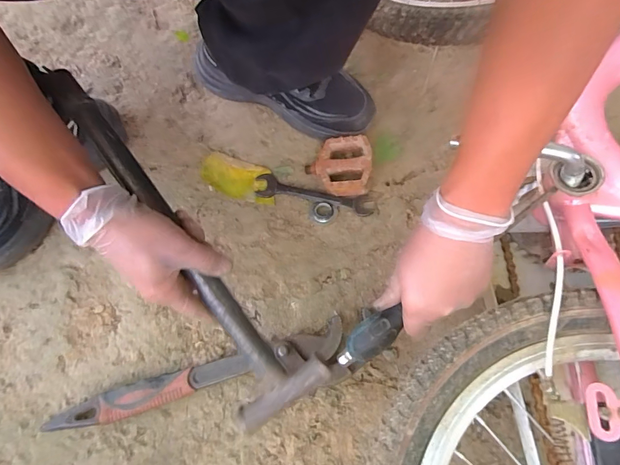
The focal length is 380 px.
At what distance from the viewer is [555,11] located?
0.714 feet

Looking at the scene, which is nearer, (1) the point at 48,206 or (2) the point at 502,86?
(2) the point at 502,86

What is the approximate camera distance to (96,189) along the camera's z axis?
317 mm

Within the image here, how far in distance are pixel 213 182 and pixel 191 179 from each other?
0.102 feet

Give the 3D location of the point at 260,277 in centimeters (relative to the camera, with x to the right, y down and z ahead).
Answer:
(-6.0, 5.6, 48.0)

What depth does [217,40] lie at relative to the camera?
423 millimetres

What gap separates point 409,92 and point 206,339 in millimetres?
447

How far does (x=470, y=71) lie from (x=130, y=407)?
0.636 metres

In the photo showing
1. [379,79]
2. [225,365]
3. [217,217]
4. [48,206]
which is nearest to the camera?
[48,206]

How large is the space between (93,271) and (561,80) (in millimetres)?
520

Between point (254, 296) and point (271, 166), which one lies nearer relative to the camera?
point (254, 296)

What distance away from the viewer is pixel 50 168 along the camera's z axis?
0.307 m

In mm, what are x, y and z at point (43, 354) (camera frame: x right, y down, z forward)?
(-303, 140, 457)

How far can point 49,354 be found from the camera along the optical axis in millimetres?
456

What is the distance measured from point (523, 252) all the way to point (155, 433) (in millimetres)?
447

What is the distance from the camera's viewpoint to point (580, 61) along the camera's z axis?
0.733ft

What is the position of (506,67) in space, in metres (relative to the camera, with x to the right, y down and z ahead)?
(0.131, -0.110, 0.247)

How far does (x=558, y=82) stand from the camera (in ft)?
0.764

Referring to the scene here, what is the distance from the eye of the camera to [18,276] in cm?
49.0

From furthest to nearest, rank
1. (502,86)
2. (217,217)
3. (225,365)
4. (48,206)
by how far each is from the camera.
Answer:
(217,217)
(225,365)
(48,206)
(502,86)

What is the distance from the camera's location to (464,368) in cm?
29.7

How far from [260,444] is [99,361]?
0.682 ft

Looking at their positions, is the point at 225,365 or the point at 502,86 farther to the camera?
the point at 225,365
